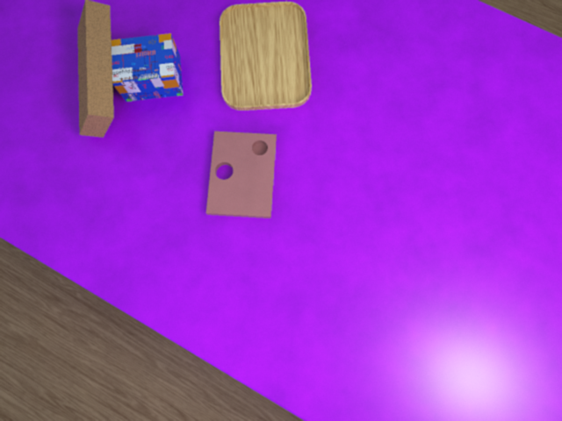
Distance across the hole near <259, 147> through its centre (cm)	2.3
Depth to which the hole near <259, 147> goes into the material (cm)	1.0
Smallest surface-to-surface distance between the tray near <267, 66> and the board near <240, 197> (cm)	4.1
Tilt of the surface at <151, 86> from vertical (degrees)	0
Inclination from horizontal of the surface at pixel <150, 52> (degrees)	0
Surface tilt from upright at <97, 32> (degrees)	57
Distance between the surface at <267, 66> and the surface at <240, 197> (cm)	21.7
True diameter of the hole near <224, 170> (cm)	2.7
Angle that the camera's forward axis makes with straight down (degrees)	13
